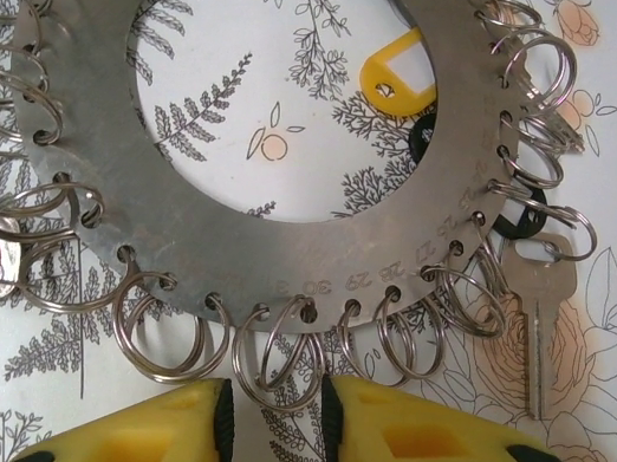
(1) If the yellow tag at (398, 63) should be pushed toward the bare silver key at (538, 317), do the fingers go on its right or left side in the camera image?
Solution: Left.
(2) Which of the bare silver key at (538, 317) or the yellow tag at (398, 63) has the larger y coordinate if y increases upward in the image?
Solution: The yellow tag.
(3) Put a dot at the midpoint of the yellow tag at (398, 63) and the bare silver key at (538, 317): is the yellow tag at (398, 63) to the dot's left or right?
Solution: Left.
